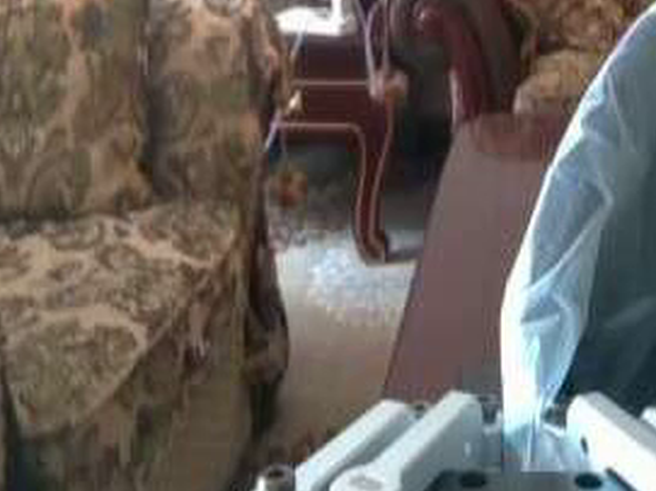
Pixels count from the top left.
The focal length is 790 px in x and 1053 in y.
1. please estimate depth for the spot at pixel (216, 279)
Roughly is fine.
Somewhere near 139 cm.
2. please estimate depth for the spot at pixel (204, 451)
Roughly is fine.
Somewhere near 151 cm.
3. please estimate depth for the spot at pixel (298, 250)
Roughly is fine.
Somewhere near 245 cm.
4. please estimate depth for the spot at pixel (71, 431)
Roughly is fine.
Somewhere near 109 cm.
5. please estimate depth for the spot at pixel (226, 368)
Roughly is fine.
Somewhere near 156 cm.
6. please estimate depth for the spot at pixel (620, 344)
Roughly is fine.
Somewhere near 21 cm.
